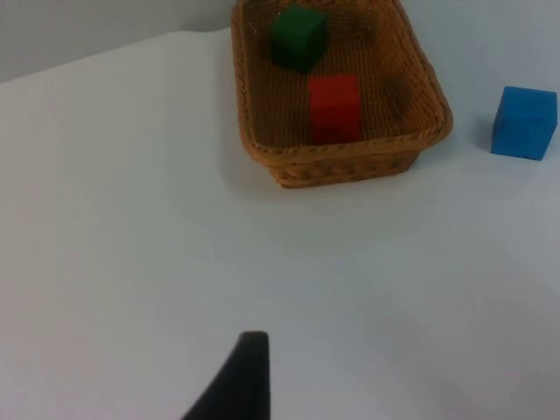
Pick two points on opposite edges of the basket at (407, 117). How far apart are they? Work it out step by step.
Actual size: about 19.5 cm
Opposite edges: (237, 96), (435, 80)
Size in pixels = sqrt((435 - 237)^2 + (96 - 80)^2) = 199 px
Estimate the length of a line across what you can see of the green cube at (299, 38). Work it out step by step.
Actual size: about 6.8 cm
Opposite edges: (272, 31), (325, 46)
Size in pixels = sqrt((325 - 272)^2 + (46 - 31)^2) = 55 px
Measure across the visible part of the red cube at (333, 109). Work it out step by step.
Actual size: about 4.7 cm
Opposite edges: (311, 111), (359, 107)
Size in pixels = sqrt((359 - 311)^2 + (111 - 107)^2) = 48 px
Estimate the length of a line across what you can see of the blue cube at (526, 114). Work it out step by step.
Actual size: about 6.6 cm
Opposite edges: (520, 156), (530, 89)
Size in pixels = sqrt((530 - 520)^2 + (156 - 89)^2) = 68 px
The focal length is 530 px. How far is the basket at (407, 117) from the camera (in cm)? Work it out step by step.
Depth = focal length * actual size / size in pixels = 530 * 19.5 / 199 = 51.9 cm
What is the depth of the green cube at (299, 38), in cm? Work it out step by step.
Depth = focal length * actual size / size in pixels = 530 * 6.8 / 55 = 65.5 cm
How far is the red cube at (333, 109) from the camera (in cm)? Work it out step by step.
Depth = focal length * actual size / size in pixels = 530 * 4.7 / 48 = 51.9 cm
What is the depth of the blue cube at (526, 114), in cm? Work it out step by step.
Depth = focal length * actual size / size in pixels = 530 * 6.6 / 68 = 51.4 cm
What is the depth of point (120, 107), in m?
0.633
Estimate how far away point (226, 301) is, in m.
0.457
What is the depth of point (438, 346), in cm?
42.1
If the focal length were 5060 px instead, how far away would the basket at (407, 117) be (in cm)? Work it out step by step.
Depth = focal length * actual size / size in pixels = 5060 * 19.5 / 199 = 495.8 cm
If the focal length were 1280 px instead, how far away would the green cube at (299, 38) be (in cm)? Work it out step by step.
Depth = focal length * actual size / size in pixels = 1280 * 6.8 / 55 = 158.3 cm
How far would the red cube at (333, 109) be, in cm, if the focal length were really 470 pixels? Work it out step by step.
Depth = focal length * actual size / size in pixels = 470 * 4.7 / 48 = 46.0 cm
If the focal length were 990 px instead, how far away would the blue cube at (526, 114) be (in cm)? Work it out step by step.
Depth = focal length * actual size / size in pixels = 990 * 6.6 / 68 = 96.1 cm
